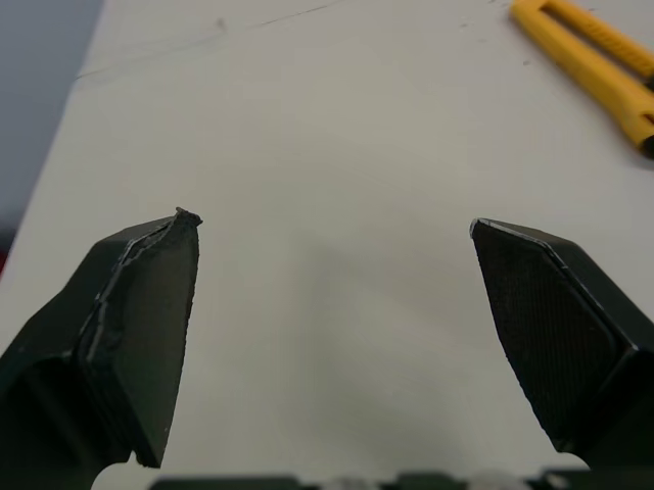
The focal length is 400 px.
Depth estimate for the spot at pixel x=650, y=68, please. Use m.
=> 0.204 metres
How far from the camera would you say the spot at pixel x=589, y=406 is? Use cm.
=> 6.2 centimetres
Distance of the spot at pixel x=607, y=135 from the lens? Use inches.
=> 7.6 inches
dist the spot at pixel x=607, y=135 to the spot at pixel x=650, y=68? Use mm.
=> 49 millimetres
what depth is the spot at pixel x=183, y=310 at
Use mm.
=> 86 millimetres
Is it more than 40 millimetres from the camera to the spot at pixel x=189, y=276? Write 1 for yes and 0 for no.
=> 1
